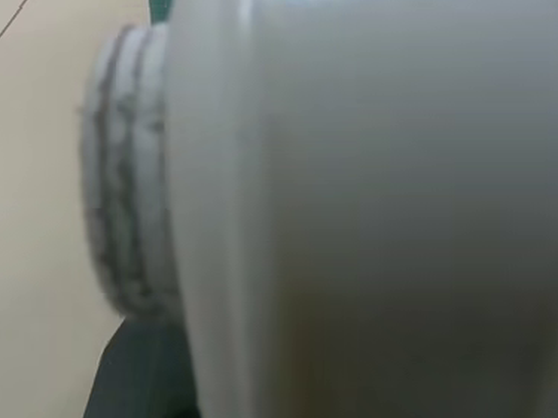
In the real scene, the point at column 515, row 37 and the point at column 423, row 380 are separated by 35 mm, point to point.
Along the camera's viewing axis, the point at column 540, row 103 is 57 mm out.
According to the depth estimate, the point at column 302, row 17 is 57 mm from the camera.
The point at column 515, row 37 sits 57 mm from the camera.
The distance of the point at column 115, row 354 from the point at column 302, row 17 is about 42 mm.
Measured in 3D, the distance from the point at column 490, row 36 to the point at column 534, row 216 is 18 mm.
